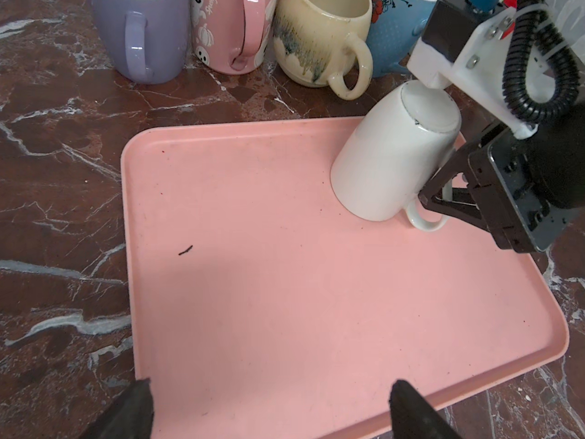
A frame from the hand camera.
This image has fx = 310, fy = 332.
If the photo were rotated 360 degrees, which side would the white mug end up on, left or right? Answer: Right.
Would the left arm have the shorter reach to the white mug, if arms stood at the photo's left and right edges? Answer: No.
